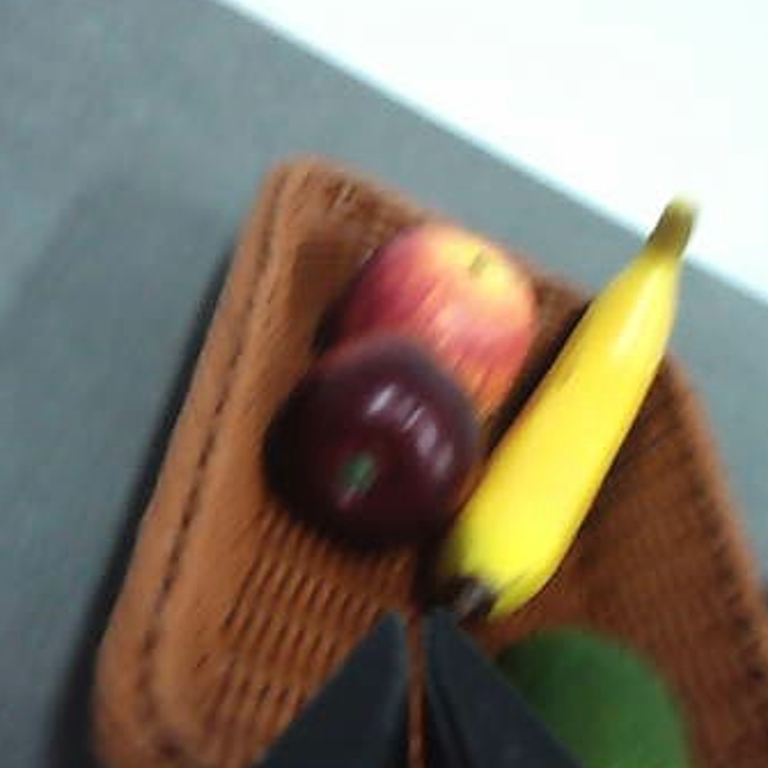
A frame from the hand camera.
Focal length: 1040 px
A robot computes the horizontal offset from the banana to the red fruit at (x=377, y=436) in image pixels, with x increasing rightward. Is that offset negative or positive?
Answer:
negative
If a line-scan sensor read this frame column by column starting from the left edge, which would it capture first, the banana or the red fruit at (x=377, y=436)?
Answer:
the red fruit
